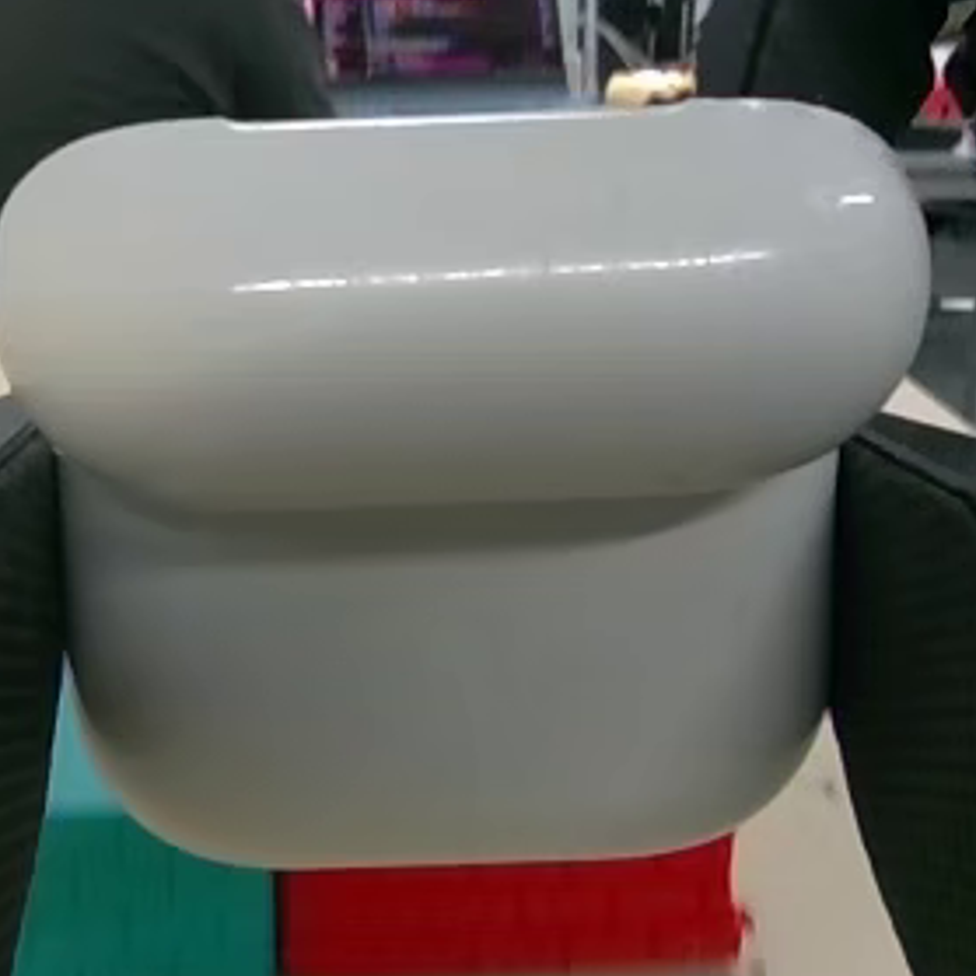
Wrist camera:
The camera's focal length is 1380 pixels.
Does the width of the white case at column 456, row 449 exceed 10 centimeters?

No.

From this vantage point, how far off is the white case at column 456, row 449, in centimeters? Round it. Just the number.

8

